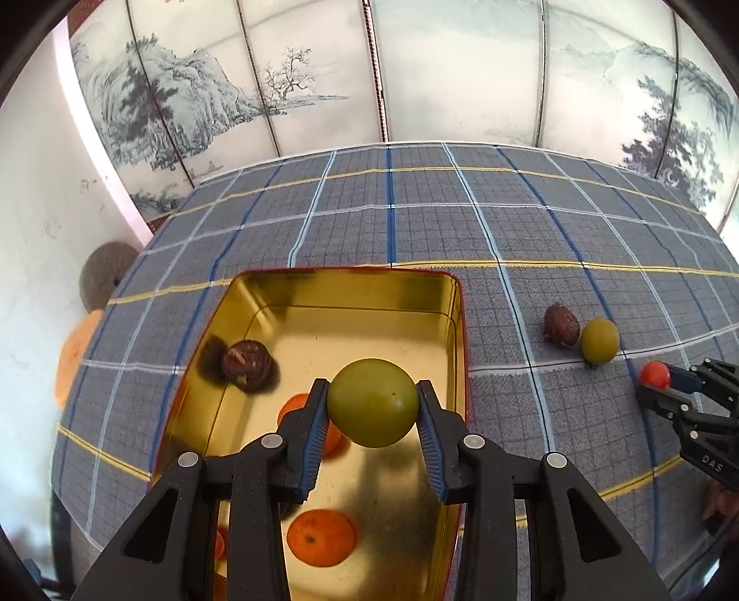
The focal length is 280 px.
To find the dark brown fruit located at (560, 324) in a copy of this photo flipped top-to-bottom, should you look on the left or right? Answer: right
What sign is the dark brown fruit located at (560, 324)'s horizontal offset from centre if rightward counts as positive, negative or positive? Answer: positive
